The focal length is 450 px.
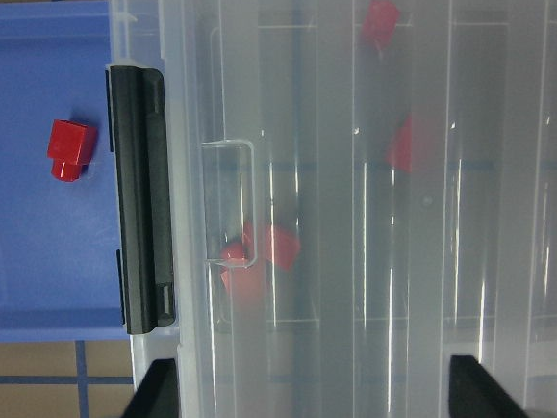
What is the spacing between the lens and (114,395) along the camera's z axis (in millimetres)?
493

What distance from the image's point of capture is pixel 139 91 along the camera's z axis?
11.04 inches

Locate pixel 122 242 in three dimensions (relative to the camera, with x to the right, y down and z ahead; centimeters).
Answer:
(-10.2, 2.2, 29.2)

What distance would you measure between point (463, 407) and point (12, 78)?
47.8 centimetres

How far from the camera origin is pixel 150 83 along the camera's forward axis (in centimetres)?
28.3

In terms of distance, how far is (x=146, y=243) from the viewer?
294 millimetres

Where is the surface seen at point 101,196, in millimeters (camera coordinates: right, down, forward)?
(-181, -12, 456)

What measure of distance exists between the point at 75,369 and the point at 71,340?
34 millimetres

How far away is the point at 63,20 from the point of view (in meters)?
0.409

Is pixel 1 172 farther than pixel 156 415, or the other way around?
pixel 1 172

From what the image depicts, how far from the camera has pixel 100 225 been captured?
1.511 ft

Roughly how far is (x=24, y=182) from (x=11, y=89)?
0.093 meters

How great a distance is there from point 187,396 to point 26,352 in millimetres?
284

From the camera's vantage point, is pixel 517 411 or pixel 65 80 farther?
pixel 65 80

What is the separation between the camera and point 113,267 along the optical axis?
1.533 feet

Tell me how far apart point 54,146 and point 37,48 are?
0.100 metres

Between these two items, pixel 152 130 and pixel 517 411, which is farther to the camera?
pixel 152 130

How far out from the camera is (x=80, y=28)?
41.8 cm

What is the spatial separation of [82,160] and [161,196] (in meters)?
0.186

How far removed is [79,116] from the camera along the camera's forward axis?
444mm

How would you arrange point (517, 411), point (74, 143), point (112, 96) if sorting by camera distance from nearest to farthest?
point (517, 411) → point (112, 96) → point (74, 143)

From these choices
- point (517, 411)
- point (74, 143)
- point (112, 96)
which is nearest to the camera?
point (517, 411)

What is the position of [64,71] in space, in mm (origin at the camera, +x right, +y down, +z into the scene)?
(-211, -135, 437)
